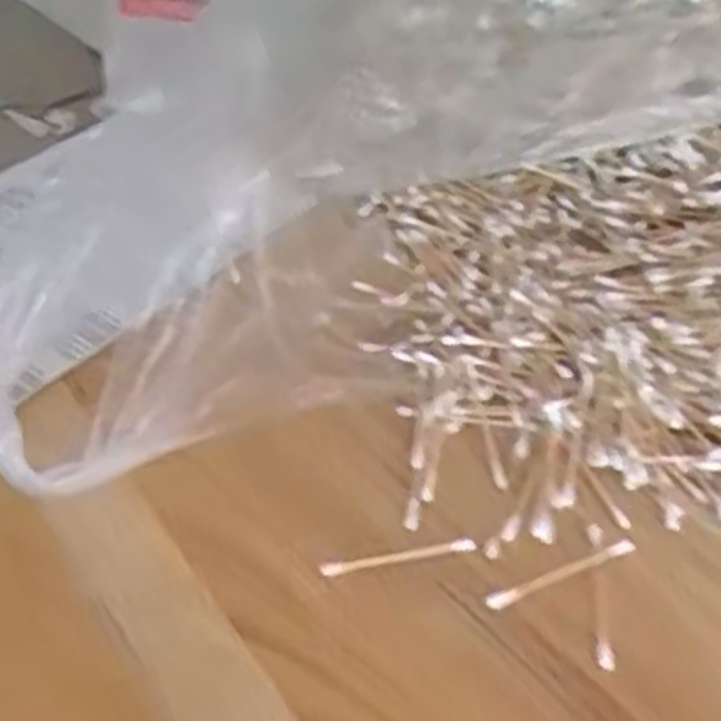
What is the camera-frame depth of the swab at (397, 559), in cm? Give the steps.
Edges: (319, 572), (476, 544)
Real size across the view ≈ 7.2 cm
Size in pixels = sqrt((476 - 319)^2 + (572 - 544)^2) = 159 px
Focal length ≈ 1010 px
Distance = focal length * real size / size in pixels = 1010 * 7.2 / 159 = 45.7 cm
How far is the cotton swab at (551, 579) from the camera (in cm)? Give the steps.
Edges: (486, 605), (634, 545)
Real size across the view ≈ 7.0 cm
Size in pixels = sqrt((634 - 486)^2 + (605 - 545)^2) = 160 px
Distance = focal length * real size / size in pixels = 1010 * 7.0 / 160 = 44.2 cm
